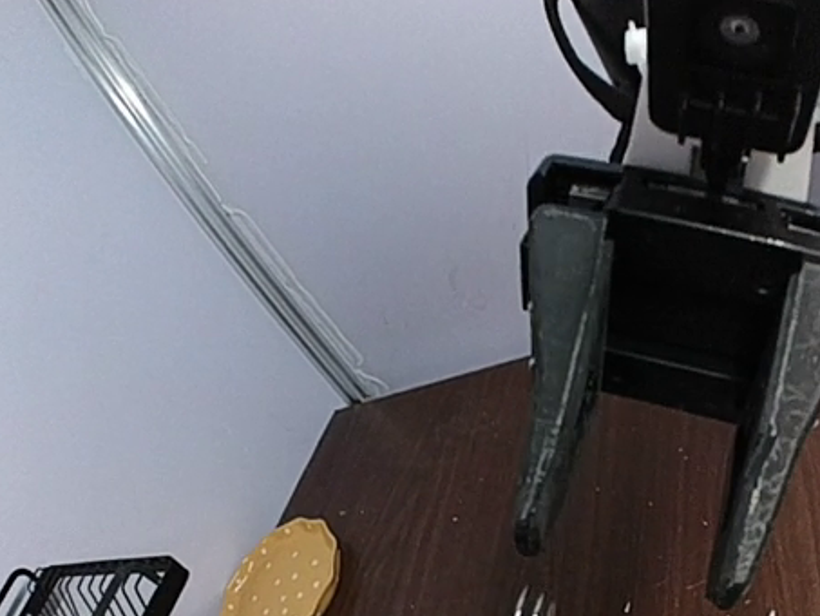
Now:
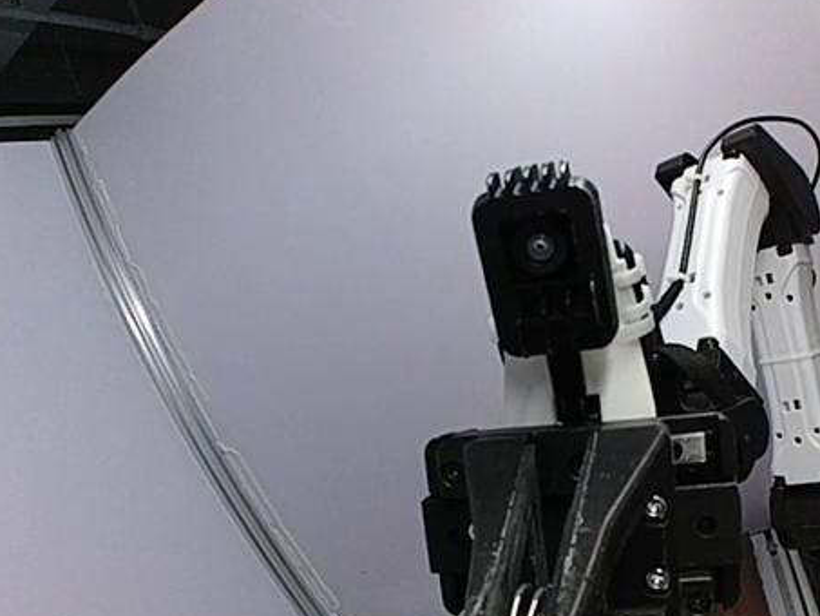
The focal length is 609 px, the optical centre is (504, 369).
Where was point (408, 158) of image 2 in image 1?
out of view
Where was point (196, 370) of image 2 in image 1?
[191, 133]
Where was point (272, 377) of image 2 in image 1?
[273, 127]
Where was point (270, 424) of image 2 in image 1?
[276, 177]
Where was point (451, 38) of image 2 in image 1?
out of view
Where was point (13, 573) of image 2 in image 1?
[22, 389]
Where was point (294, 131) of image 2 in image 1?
out of view
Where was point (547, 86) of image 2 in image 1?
out of view
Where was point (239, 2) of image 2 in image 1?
out of view
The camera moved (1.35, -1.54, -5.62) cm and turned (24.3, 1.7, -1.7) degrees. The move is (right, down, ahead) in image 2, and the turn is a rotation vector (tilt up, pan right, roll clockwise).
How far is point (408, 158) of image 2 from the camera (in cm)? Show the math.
Match in image 1: out of view, so can't triangulate
Estimated depth ≈ 68.3 cm
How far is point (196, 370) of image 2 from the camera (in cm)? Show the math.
Match in image 1: (191, 133)
Lens distortion: too large to triangulate
Estimated depth ≈ 84.4 cm
